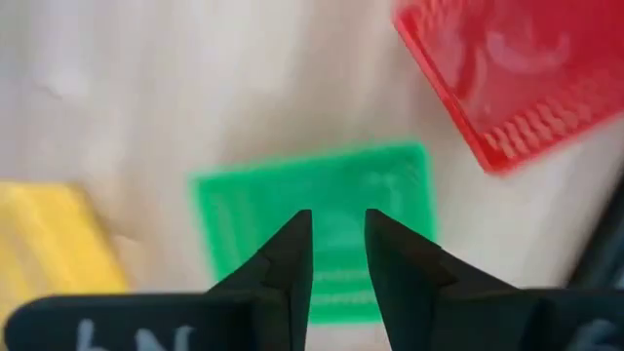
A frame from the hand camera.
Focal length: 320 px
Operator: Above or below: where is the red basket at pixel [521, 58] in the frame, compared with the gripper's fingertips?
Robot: above
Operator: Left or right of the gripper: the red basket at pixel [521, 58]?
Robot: right
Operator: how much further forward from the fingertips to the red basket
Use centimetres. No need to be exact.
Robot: 13 cm
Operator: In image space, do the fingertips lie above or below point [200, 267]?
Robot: above
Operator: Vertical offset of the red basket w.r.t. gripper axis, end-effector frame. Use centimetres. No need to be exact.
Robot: 6 cm up
